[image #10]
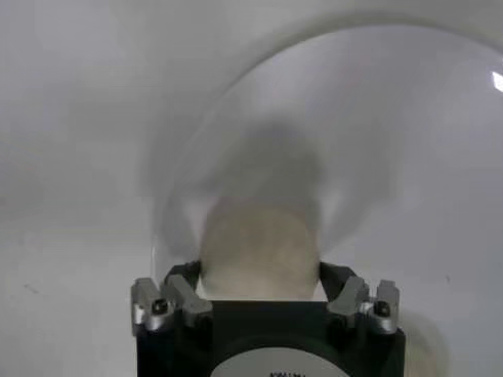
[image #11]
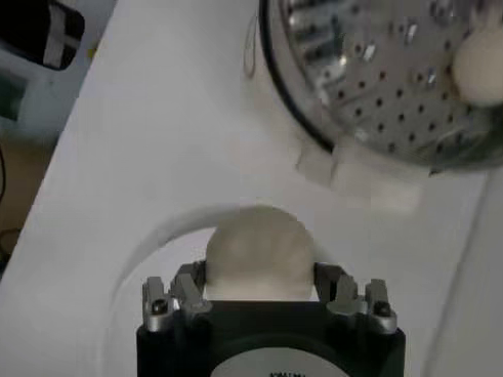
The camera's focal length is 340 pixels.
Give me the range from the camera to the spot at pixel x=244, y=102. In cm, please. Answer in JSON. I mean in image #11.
{"estimate_cm": 46.5}
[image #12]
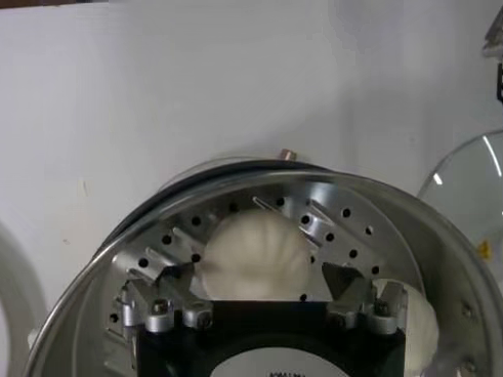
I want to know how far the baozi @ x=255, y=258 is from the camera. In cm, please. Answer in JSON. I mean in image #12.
{"estimate_cm": 23.4}
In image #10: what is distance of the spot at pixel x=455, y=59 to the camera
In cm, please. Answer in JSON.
{"estimate_cm": 23.5}
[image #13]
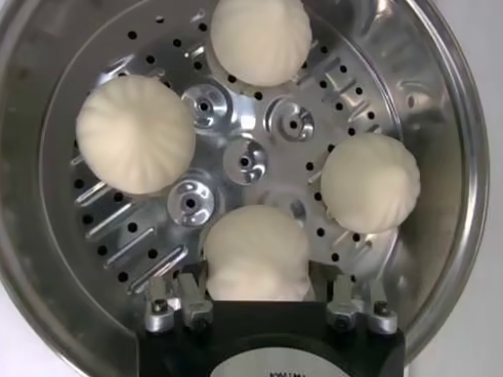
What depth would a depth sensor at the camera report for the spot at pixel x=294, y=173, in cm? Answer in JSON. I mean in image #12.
{"estimate_cm": 18.0}
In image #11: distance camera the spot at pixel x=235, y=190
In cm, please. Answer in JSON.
{"estimate_cm": 45.9}
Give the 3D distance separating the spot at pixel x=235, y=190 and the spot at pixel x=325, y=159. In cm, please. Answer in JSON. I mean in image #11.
{"estimate_cm": 16.4}
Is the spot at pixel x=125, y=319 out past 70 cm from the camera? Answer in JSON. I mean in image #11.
{"estimate": false}
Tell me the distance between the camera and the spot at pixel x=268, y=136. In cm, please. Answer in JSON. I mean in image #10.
{"estimate_cm": 23.5}
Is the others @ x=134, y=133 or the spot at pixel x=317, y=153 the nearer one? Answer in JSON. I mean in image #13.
{"estimate": "others @ x=134, y=133"}
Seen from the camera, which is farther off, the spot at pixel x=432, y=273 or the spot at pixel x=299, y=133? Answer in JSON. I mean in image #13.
{"estimate": "spot at pixel x=299, y=133"}
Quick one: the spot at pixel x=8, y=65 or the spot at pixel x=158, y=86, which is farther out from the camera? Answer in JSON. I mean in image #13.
{"estimate": "spot at pixel x=158, y=86"}
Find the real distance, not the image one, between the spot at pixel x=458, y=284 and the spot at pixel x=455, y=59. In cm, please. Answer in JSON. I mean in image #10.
{"estimate_cm": 15.9}
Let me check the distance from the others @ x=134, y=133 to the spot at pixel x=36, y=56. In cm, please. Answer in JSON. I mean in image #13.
{"estimate_cm": 6.9}
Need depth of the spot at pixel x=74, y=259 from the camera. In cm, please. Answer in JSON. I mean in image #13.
{"estimate_cm": 21.1}
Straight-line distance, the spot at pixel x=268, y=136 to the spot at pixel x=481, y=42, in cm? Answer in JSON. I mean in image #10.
{"estimate_cm": 17.5}
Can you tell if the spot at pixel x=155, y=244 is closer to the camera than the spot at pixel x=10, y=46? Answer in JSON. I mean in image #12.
{"estimate": true}
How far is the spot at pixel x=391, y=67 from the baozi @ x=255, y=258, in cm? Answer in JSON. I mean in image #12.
{"estimate_cm": 31.8}
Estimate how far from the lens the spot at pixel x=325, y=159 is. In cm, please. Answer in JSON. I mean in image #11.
{"estimate_cm": 32.7}
